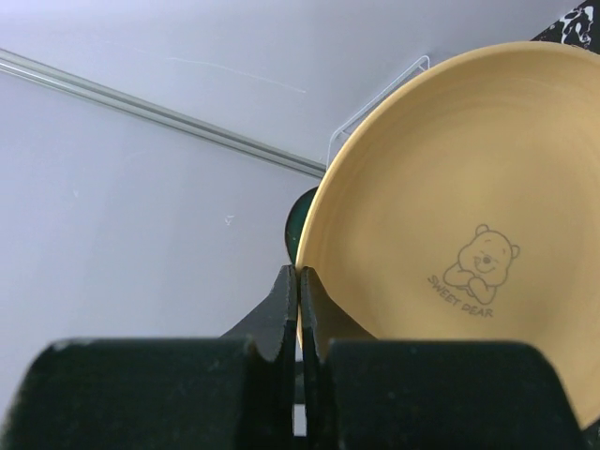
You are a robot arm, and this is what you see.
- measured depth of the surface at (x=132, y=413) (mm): 30
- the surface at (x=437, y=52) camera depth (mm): 583
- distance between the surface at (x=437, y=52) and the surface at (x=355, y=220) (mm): 535
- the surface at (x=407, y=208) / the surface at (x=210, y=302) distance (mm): 657
